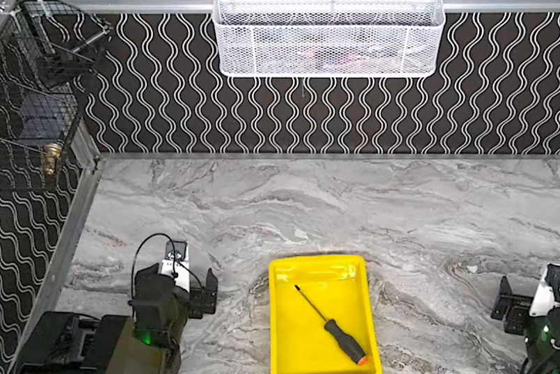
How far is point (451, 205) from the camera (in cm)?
113.8
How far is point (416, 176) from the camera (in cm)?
120.2
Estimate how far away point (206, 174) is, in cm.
120.1
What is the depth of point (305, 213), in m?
1.129
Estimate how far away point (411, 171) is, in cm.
121.2
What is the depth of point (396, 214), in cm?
112.9
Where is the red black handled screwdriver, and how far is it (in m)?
(344, 341), 0.918 m
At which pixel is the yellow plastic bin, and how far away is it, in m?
(322, 332), 0.944 m
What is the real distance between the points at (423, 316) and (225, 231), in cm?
44.0
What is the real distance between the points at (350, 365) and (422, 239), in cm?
32.2
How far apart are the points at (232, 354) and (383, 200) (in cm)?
46.9
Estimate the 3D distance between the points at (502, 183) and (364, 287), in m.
0.471
